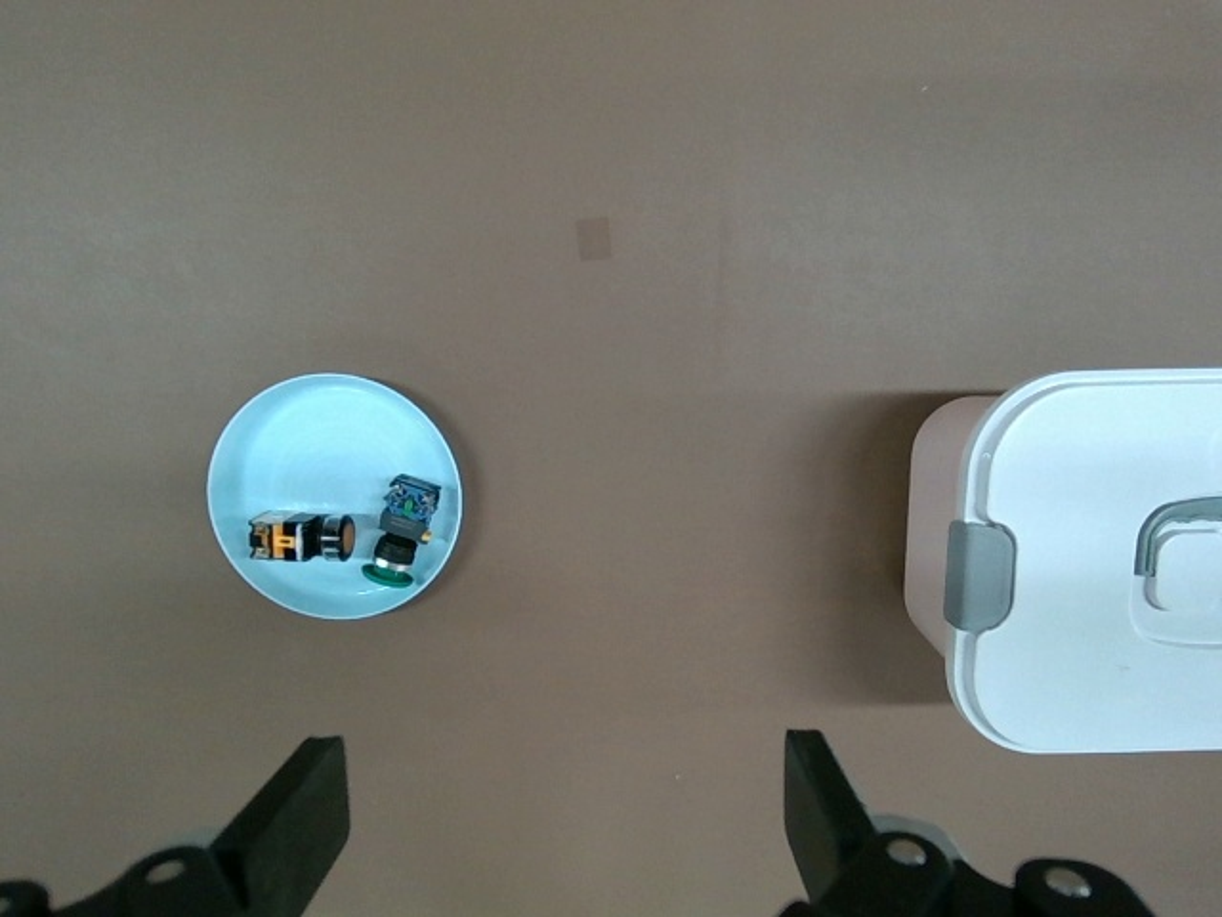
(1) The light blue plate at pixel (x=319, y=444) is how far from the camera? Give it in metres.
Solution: 0.548 m from the camera.
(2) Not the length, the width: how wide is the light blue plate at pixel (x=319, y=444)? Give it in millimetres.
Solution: 183 mm
